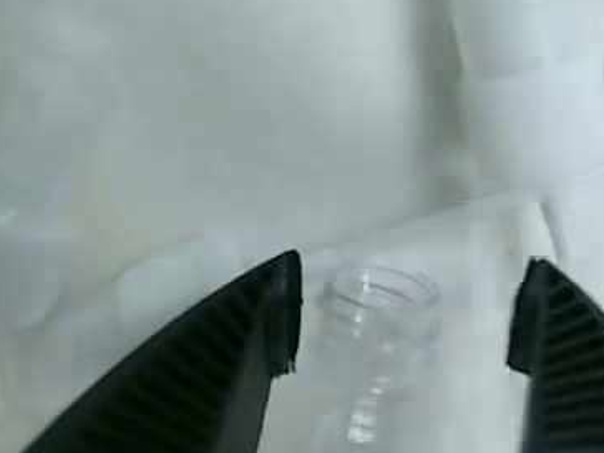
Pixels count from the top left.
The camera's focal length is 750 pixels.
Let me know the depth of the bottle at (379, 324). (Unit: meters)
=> 0.146 meters
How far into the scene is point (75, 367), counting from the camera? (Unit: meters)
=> 0.148 meters
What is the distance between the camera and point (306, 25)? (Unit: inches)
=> 5.1 inches
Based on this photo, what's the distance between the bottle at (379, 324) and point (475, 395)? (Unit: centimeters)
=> 2.5 centimeters
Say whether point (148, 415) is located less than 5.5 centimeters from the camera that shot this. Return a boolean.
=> False
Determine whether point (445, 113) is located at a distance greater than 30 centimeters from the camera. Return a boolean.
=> False
